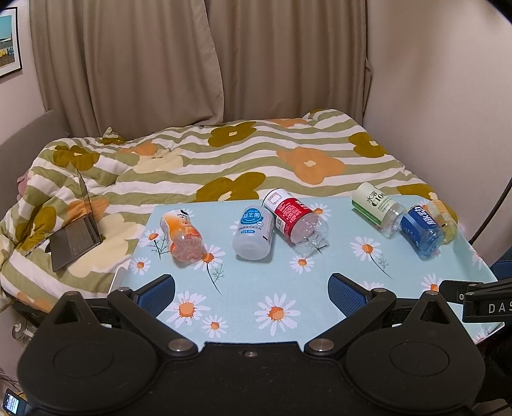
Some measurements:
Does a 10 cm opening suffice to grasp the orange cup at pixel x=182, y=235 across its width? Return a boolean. True
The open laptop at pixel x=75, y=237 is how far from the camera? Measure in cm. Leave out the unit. 70.1
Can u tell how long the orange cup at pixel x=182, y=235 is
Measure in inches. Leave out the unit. 3.9
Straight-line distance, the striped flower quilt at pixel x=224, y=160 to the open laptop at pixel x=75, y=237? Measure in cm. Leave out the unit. 69.2
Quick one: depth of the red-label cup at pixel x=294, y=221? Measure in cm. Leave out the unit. 37.8
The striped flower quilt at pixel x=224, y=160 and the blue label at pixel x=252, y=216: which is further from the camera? striped flower quilt
